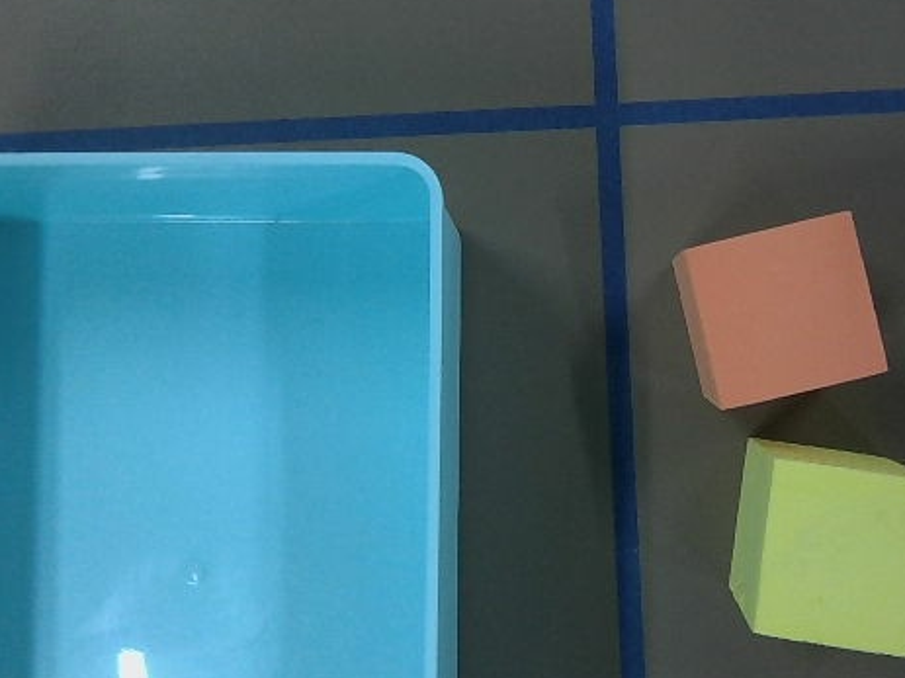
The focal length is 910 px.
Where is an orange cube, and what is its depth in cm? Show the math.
Pixel: (780, 317)
Endpoints: (760, 231), (798, 390)
Size in pixels = sqrt((798 - 760)^2 + (390 - 231)^2) = 163 px
Physical size ≈ 6.0 cm
Depth = focal length * physical size / size in pixels = 910 * 6.0 / 163 = 33.5 cm
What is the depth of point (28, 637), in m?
0.391
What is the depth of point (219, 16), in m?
0.399
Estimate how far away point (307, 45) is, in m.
0.398
